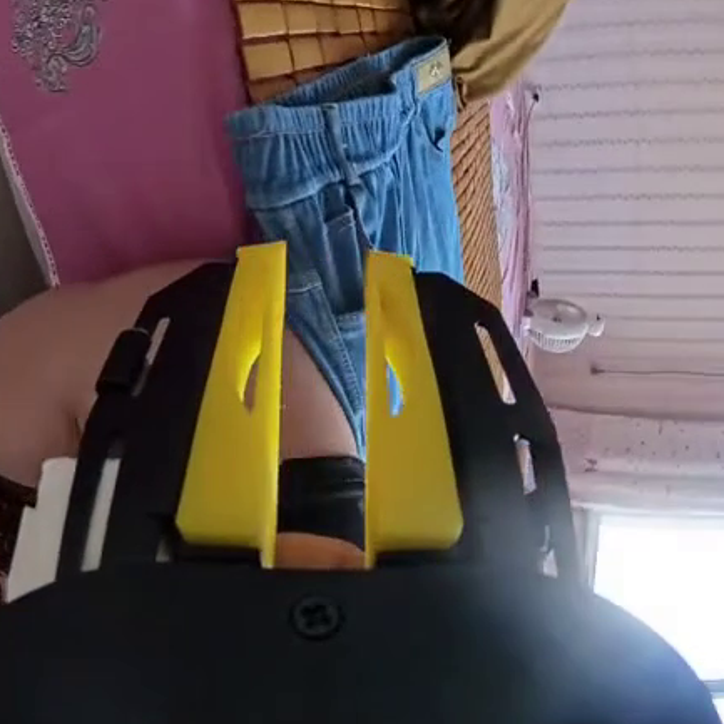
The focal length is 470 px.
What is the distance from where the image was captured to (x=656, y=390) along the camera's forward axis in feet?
8.501

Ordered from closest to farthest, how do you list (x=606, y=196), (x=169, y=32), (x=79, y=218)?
(x=169, y=32)
(x=79, y=218)
(x=606, y=196)

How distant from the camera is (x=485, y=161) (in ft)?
3.086

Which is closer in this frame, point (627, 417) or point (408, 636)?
point (408, 636)

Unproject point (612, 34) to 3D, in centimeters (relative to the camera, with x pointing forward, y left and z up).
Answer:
(156.0, -115.9, 136.6)

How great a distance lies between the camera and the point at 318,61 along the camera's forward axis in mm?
277

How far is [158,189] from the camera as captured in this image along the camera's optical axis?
293 mm

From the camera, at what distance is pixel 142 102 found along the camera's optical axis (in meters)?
0.254

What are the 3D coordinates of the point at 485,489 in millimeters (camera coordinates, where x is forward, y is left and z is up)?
(75, -20, -21)

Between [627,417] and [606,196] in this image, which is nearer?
[606,196]

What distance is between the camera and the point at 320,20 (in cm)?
27.4

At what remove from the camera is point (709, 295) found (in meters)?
2.150

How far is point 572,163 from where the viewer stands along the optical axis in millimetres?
2007

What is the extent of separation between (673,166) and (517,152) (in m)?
0.971

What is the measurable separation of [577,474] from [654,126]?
1.843 metres

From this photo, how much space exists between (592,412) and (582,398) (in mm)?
123

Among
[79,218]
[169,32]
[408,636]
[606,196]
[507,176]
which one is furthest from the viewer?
[606,196]

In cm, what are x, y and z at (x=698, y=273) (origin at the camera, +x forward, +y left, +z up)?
(210.3, -178.4, 36.7)

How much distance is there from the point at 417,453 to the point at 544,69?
7.573ft

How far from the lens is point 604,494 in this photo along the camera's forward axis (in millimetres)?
2375

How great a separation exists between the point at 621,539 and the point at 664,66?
243.7cm

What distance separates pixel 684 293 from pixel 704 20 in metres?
1.387

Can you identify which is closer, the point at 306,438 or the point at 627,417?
the point at 306,438
